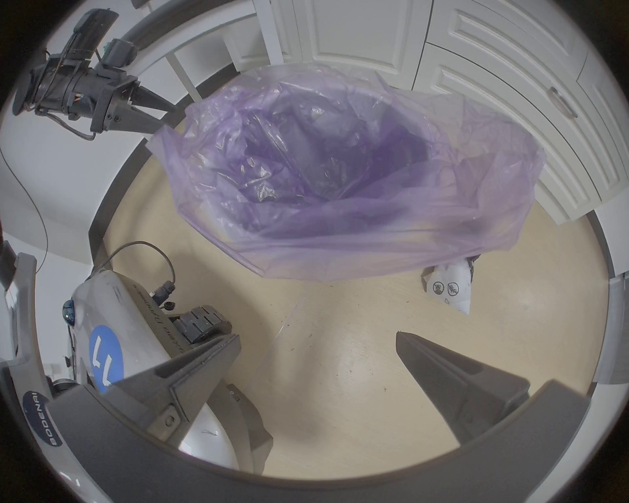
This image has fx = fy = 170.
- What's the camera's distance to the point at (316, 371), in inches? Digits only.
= 11.7
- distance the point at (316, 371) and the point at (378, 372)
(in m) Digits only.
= 0.124
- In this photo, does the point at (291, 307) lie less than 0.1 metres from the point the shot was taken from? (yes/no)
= no
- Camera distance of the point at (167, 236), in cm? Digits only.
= 41.4
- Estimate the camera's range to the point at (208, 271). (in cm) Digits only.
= 37.1
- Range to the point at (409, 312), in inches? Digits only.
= 12.1
